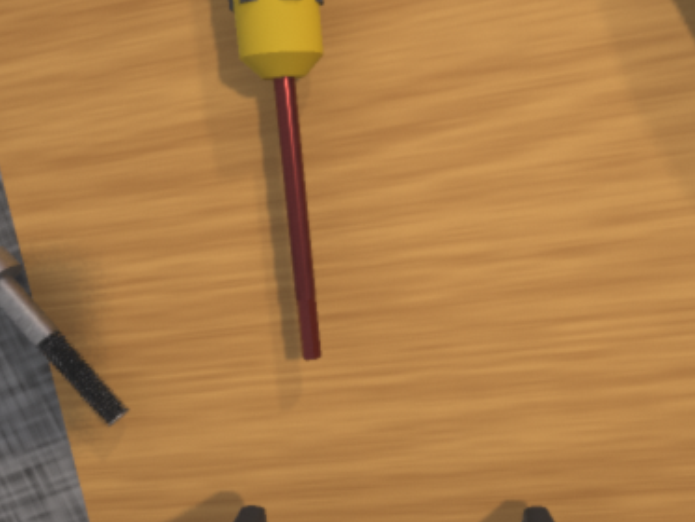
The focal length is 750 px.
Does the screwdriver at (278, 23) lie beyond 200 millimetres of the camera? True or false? False.
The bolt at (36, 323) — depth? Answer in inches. Approx. 5.2 inches.
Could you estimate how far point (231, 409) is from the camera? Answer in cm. Approx. 13.5 centimetres.
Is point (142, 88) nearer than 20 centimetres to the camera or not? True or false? True.
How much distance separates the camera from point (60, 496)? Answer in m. Approx. 0.147 metres.
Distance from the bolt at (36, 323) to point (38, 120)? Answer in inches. Approx. 1.4 inches.
